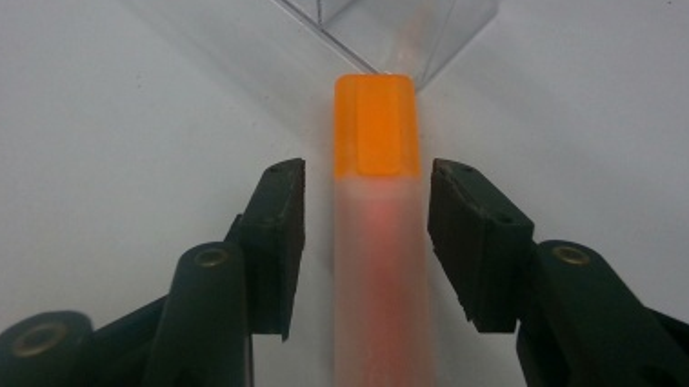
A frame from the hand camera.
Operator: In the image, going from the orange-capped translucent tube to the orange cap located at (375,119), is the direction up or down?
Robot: up
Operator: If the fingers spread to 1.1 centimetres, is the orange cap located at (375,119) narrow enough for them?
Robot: no
